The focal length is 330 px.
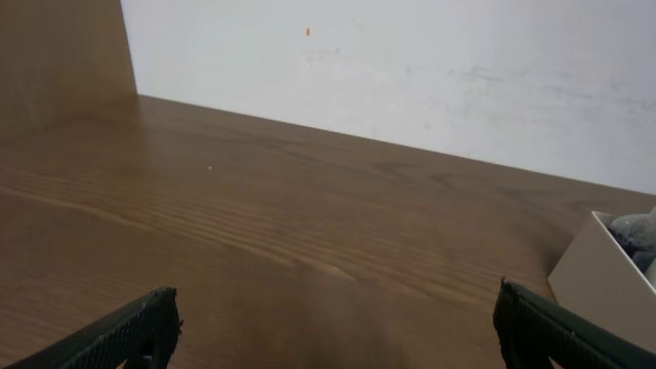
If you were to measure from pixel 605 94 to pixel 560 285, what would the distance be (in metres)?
0.35

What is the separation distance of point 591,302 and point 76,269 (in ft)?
1.47

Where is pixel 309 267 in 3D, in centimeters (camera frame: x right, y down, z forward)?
(-2.2, 8.1, 33.2)

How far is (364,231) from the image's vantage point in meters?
0.39

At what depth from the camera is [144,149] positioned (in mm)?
495

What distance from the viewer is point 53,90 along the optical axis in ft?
1.73

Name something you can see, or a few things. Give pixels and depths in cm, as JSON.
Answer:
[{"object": "wall", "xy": [409, 71], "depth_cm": 54.9}]

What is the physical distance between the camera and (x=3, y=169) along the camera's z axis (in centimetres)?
41.2

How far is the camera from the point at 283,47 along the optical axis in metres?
0.58

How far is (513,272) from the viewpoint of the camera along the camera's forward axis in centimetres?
35.9

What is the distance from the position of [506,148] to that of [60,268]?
2.071ft

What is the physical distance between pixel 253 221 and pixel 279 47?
1.130ft

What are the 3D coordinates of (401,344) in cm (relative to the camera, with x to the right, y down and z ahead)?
(5.7, 13.0, 27.1)

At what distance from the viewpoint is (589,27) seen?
46.6 cm

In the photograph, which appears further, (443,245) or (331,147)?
(331,147)

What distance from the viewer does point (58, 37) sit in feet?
1.70

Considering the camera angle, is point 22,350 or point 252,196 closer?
point 22,350

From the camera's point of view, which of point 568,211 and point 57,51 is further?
point 57,51
